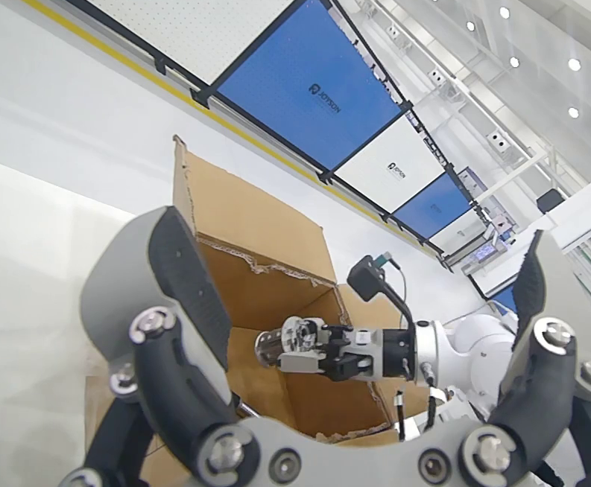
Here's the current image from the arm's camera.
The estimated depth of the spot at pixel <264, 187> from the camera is 2.44 m.
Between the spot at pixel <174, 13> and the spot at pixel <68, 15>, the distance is 0.51 m.
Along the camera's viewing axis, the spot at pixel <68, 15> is 1.85 m out.
